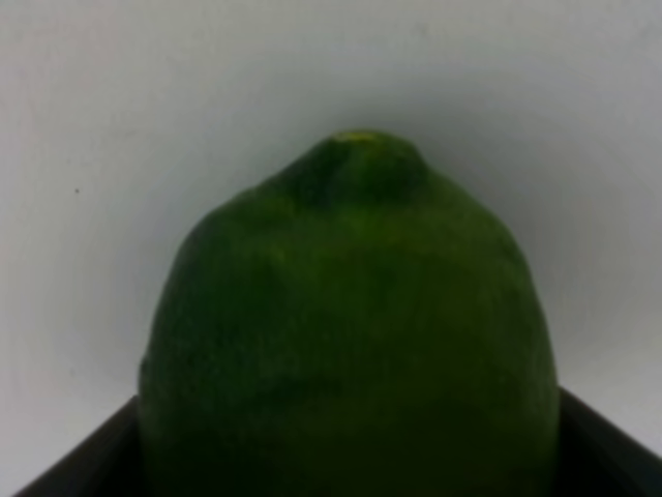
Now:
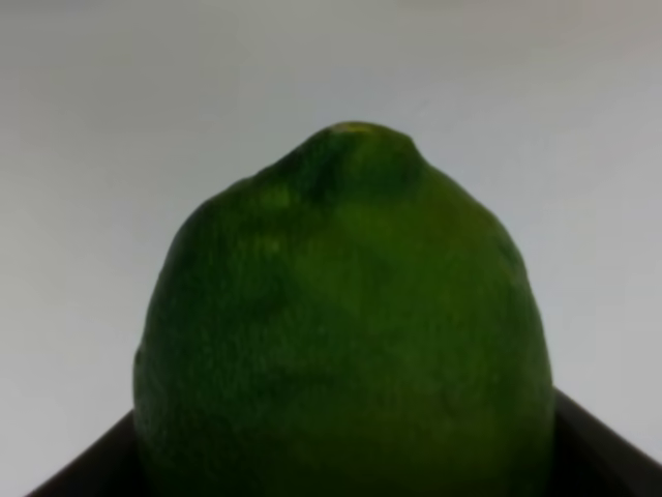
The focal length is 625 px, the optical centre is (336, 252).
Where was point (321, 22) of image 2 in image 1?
out of view
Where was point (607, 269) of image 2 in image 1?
out of view
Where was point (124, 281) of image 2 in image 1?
out of view
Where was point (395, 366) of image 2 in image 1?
moved
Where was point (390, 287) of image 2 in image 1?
moved
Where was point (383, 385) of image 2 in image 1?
moved
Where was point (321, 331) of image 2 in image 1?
moved
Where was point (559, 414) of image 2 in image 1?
on the gripper
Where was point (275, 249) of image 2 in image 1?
moved
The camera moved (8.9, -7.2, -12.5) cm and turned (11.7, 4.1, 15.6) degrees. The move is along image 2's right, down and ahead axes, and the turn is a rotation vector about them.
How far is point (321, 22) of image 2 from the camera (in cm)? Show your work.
Same point in image 1: out of view, so can't triangulate
Estimated depth ≈ 22.3 cm
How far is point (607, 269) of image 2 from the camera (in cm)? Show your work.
Same point in image 1: out of view, so can't triangulate
Estimated depth ≈ 26.2 cm
